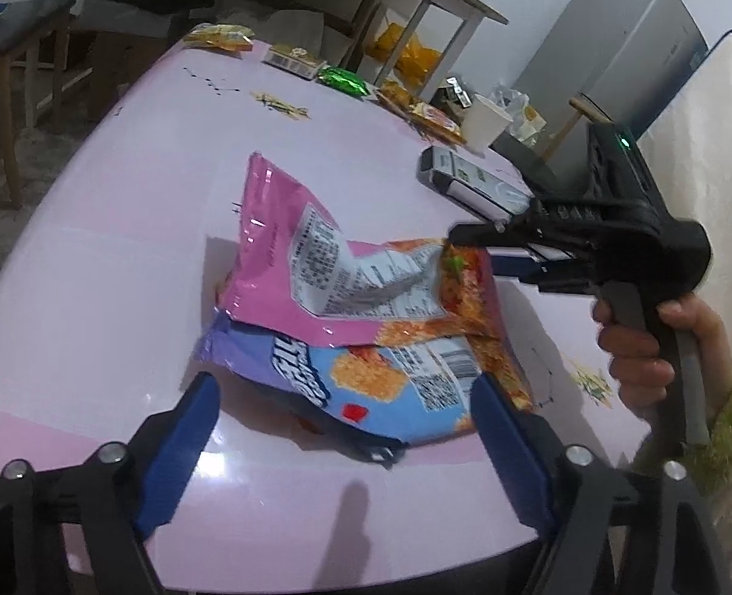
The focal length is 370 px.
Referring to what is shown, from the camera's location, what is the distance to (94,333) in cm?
13.0

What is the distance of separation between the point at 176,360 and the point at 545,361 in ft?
0.889

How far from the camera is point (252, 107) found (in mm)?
318

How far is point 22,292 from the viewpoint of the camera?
117mm

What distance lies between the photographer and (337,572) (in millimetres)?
121

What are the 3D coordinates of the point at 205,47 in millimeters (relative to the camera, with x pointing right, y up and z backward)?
(-209, 333, -380)

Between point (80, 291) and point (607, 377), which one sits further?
point (607, 377)

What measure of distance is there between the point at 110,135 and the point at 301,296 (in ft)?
0.634

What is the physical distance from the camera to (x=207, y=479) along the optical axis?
0.398ft

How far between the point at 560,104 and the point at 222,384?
2.052 m

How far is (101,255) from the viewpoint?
0.152 metres

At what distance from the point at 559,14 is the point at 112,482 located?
254.8 cm

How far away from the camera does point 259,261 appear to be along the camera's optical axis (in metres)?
0.160

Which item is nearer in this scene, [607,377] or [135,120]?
[135,120]

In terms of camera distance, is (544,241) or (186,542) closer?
(186,542)

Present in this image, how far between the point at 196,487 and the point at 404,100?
539 mm

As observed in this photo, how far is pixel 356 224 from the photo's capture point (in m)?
0.272

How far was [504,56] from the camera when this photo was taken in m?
1.759

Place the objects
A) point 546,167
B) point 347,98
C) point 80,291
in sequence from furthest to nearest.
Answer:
point 546,167 → point 347,98 → point 80,291

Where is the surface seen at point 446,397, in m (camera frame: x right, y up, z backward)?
(0.043, -0.053, -0.190)

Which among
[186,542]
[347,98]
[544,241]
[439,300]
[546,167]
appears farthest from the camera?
[546,167]

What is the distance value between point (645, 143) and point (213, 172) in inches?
80.47

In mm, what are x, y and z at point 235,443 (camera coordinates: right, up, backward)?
(-52, -60, -137)
